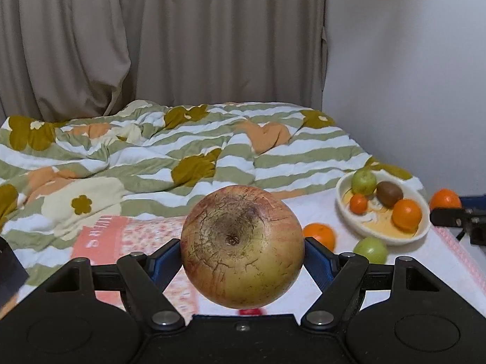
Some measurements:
sensor-to-bowl distance ... 39.1 cm
width of the large yellow-red apple in scene ... 6.7 cm
line length the bowl at pixel (418, 232) to the large yellow-red apple at pixel (242, 247) ... 42.2 cm
sensor-to-large yellow-red apple distance ... 12.2 cm
